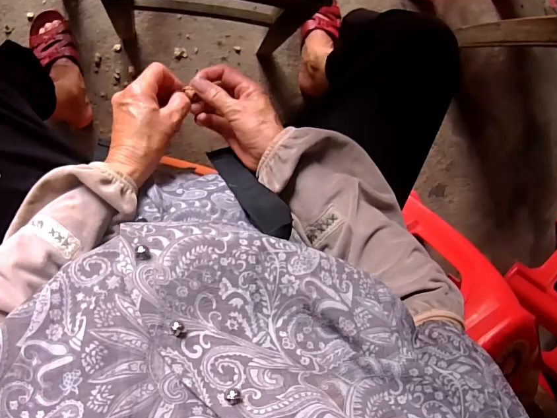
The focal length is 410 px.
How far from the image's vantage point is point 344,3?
2.701 feet

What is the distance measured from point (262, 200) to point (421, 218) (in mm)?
552

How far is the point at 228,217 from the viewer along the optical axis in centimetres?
38.2

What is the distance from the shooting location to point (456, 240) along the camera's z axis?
2.447 feet

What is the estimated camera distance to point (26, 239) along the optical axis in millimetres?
299

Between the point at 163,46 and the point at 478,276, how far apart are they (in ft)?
2.384

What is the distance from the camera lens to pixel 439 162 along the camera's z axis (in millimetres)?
964

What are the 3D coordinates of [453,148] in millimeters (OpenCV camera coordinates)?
(457, -164, 969)

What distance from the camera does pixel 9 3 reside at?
65.0cm

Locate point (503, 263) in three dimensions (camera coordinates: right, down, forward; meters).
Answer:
(0.745, 0.135, 1.168)

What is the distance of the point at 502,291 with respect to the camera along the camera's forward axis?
0.606 meters

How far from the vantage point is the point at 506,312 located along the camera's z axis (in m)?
0.563

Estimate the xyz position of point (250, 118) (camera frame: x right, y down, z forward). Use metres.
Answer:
(-0.026, -0.094, 0.416)

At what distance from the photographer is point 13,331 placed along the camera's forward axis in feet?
0.579

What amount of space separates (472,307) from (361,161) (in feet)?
1.195
